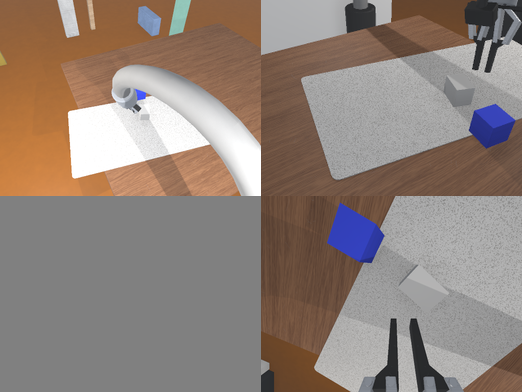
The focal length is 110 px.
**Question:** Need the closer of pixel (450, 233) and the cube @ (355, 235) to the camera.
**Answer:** cube @ (355, 235)

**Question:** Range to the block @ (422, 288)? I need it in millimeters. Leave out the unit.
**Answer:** 117

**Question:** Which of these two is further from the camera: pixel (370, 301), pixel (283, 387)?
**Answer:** pixel (283, 387)

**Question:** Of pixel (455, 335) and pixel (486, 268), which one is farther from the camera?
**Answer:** pixel (455, 335)

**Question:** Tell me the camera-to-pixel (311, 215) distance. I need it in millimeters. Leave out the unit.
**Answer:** 150

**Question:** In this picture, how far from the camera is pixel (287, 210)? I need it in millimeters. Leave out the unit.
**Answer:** 153

